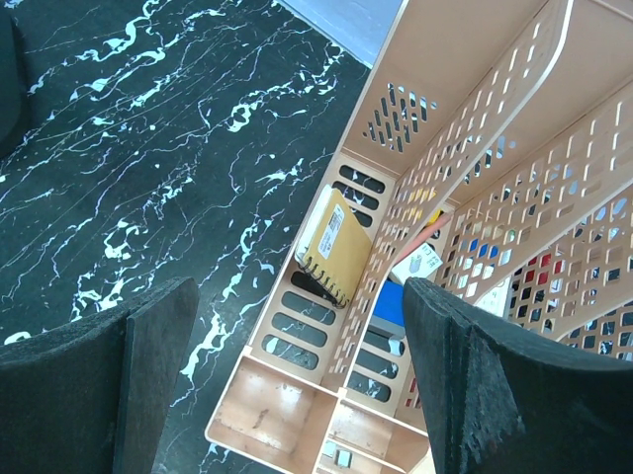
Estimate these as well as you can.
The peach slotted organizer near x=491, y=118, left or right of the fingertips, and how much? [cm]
That's 12.0 centimetres right.
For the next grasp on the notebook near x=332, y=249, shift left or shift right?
The answer is right.
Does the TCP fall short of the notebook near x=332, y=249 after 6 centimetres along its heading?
Yes
